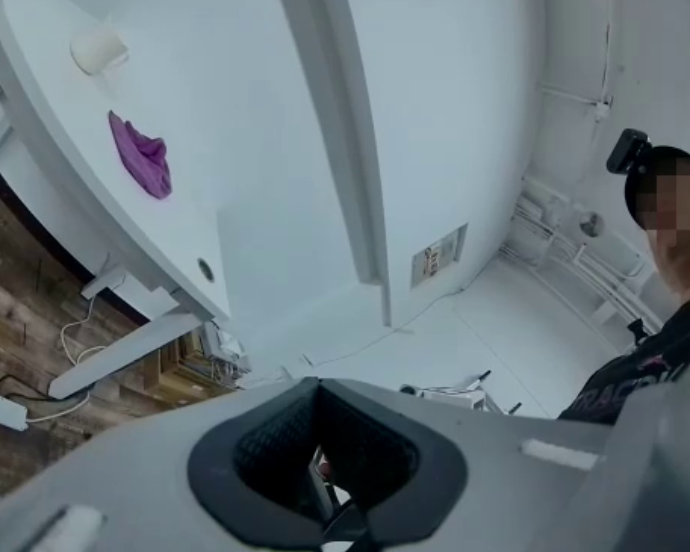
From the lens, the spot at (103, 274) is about sixty-five centimetres away.
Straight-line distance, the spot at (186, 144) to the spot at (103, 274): sixty-six centimetres.
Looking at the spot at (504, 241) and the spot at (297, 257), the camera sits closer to the spot at (297, 257).
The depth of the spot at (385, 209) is one hundred eleven centimetres.
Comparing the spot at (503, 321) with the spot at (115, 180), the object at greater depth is the spot at (503, 321).
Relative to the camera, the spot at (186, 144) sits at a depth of sixty-one centimetres.
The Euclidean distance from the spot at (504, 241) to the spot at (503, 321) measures eighty-six centimetres.
